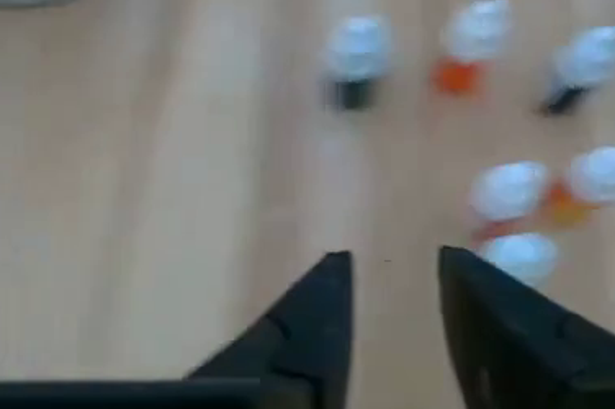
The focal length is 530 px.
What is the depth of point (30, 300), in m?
0.180
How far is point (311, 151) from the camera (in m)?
0.209
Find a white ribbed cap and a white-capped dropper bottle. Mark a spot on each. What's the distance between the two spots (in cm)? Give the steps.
White ribbed cap: pixel (511, 185), depth: about 16.8 cm
White-capped dropper bottle: pixel (359, 46), depth: about 18.1 cm
Offset in the image plane: about 6.7 cm
Depth offset = 18.1 - 16.8 = 1.3 cm
Straight-line distance = sqrt(offset in the image plane^2 + depth offset^2) = sqrt(6.7^2 + 1.3^2) = 6.8 cm
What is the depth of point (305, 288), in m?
0.085
